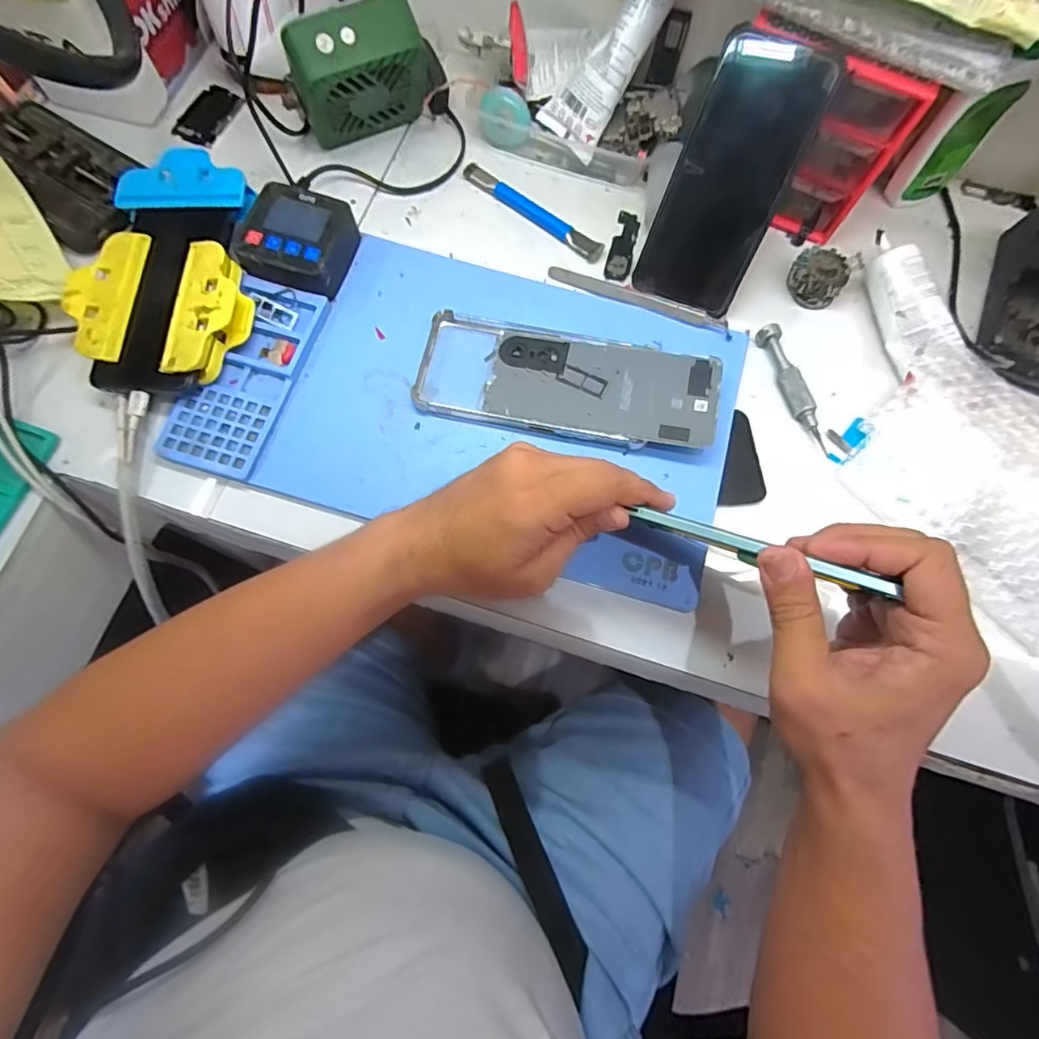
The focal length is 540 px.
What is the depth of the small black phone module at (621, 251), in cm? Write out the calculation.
Edges: (633, 213), (614, 281)
True size across the view ≈ 5.8 cm
Apparent size = √((633 − 614)² + (281 − 213)²) = 71 px
Depth = focal length × true size / apparent size = 540 × 5.8 / 71 = 44.1 cm
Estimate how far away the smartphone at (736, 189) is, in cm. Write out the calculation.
Edges: (794, 38), (680, 304)
True size across the view ≈ 20.5 cm
Apparent size = √((794 − 680)² + (304 − 38)²) = 289 px
Depth = focal length × true size / apparent size = 540 × 20.5 / 289 = 38.3 cm
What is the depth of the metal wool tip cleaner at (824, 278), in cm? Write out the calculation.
Edges: (789, 268), (861, 268)
True size across the view ≈ 5.7 cm
Apparent size = 861 − 789 = 72 px
Depth = focal length × true size / apparent size = 540 × 5.7 / 72 = 42.8 cm
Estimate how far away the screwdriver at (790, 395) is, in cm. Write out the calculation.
Edges: (763, 326), (826, 455)
True size across the view ≈ 10.7 cm
Apparent size = √((826 − 763)² + (455 − 326)²) = 144 px
Depth = focal length × true size / apparent size = 540 × 10.7 / 144 = 40.1 cm
